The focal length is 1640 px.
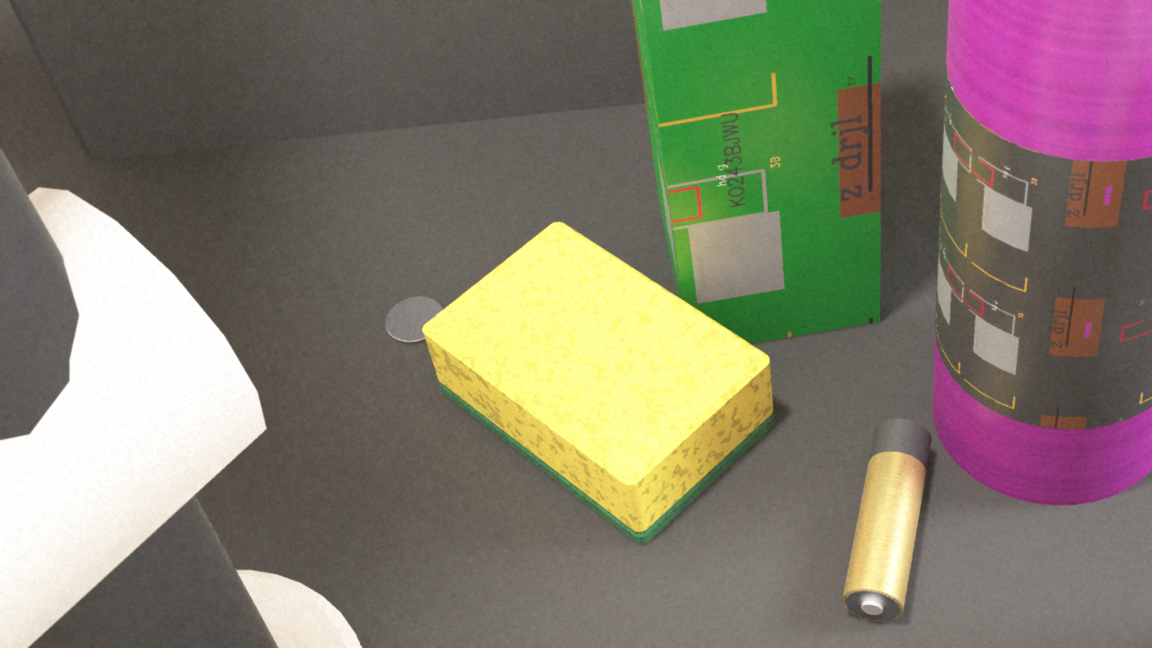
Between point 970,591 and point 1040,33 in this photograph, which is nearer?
point 1040,33

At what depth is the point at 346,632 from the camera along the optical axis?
0.483 meters

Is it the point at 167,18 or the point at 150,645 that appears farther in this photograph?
the point at 167,18

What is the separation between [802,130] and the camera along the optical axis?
1.649 feet

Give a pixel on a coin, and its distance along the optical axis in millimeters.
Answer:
[411, 319], 604 millimeters

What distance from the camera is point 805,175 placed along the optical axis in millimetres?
517

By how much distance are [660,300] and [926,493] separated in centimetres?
10.7

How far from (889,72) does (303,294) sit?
25.0 cm

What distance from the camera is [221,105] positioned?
2.193 feet

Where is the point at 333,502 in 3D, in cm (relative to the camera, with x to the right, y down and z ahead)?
(-8.3, 6.1, 55.6)

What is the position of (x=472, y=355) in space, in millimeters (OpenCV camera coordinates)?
(-35, 10, 543)

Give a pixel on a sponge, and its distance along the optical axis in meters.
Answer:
(602, 379), 0.529 meters

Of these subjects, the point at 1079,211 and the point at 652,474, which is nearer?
the point at 1079,211

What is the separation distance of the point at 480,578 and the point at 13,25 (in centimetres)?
39.7

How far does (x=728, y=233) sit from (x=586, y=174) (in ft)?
0.407

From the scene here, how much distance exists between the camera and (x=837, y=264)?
54.9cm

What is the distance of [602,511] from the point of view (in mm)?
533

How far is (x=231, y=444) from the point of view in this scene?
0.374 meters

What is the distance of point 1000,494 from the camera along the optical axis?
522 millimetres
